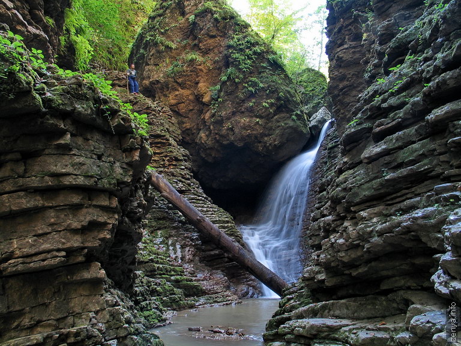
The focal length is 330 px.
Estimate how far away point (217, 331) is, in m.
7.055
